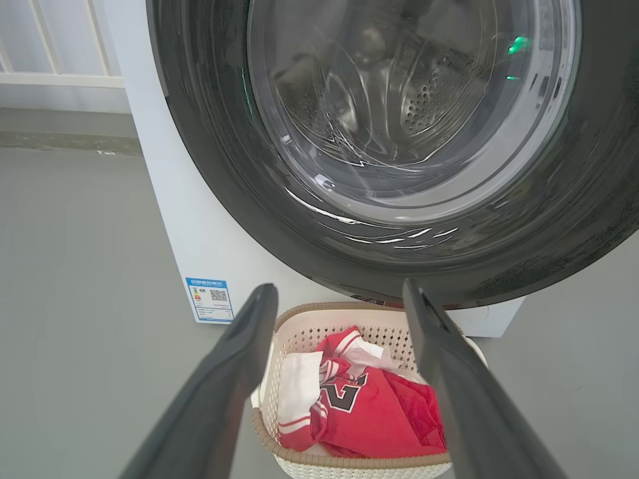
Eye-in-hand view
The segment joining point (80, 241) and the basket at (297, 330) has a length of 58.7 cm.
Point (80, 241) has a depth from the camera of 75.9 cm.
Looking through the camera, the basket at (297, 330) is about 48.6 cm away.
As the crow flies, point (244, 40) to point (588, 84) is 34.4 cm.
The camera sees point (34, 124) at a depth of 101.3 cm.
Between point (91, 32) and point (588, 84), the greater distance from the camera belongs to point (91, 32).
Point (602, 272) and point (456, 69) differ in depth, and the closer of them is point (456, 69).
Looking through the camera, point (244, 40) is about 32.5 cm away.
